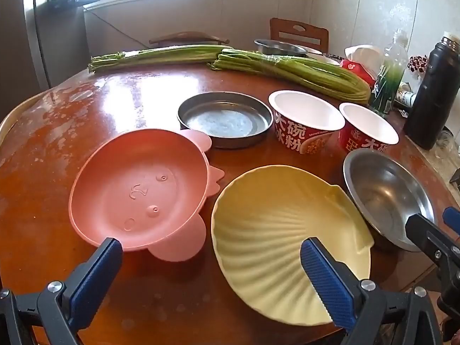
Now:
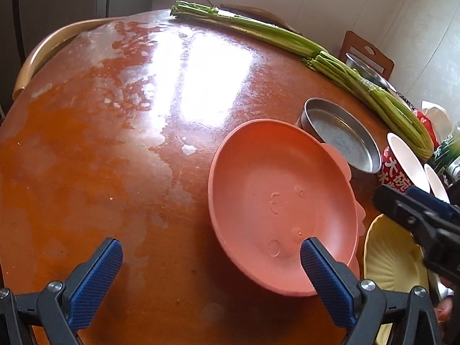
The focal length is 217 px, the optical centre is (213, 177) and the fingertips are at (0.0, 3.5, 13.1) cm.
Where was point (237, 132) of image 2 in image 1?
[96, 153]
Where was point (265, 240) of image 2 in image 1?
[122, 221]
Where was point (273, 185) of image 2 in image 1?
[134, 179]
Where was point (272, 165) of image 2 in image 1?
[135, 165]
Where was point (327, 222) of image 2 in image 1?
[180, 193]
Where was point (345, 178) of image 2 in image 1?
[200, 150]
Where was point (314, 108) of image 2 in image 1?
[198, 105]
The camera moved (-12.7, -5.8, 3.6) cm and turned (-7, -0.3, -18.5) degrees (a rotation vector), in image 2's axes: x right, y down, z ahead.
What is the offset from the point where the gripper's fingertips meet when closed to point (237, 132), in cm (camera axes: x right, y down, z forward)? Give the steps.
Same point in image 1: (96, 153)
Lens distortion: too large to triangulate
Estimated depth ~ 17.7 cm
Right of the camera = (x - centre x) * depth / focal length = (237 - 213) * 17.7 / 217 = 2.0 cm
Down from the camera = (y - centre y) * depth / focal length = (132 - 177) * 17.7 / 217 = -3.7 cm
From the fingertips = (right, down, depth) - fingertips = (2.0, -3.7, 17.7) - (0.0, 3.5, 13.1) = (2.0, -7.2, 4.6) cm
Between the fingers? no
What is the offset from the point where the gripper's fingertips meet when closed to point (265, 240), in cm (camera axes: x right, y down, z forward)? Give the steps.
Same point in image 1: (122, 221)
Lens distortion: too large to triangulate
Estimated depth ~ 15.2 cm
Right of the camera ~ 3.8 cm
Down from the camera ~ 4.7 cm
From the fingertips = (right, down, depth) - fingertips = (3.8, 4.7, 15.2) - (0.0, 3.5, 13.1) = (3.8, 1.2, 2.1) cm
Between the fingers? no
